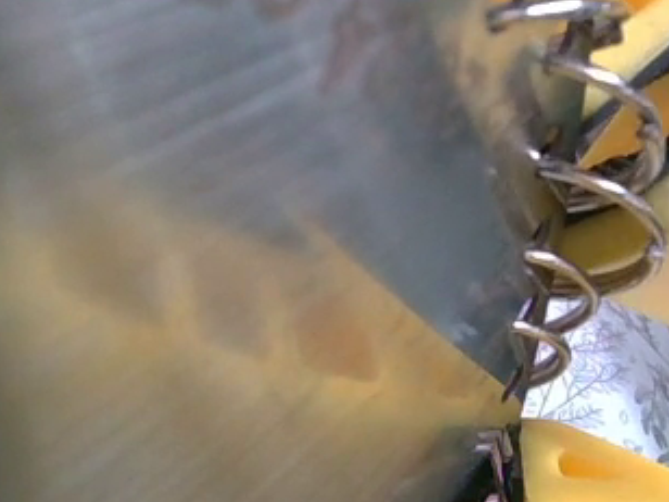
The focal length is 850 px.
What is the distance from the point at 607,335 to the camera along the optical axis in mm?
444

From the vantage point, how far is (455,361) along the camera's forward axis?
0.077 metres

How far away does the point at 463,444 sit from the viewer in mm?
86

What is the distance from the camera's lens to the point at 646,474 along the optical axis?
3.13 inches

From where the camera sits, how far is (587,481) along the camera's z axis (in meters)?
0.078

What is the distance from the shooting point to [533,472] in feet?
0.263

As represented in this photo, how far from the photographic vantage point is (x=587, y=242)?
7.4 centimetres

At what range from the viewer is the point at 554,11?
6.2 centimetres

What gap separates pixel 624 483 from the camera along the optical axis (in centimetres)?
7.8
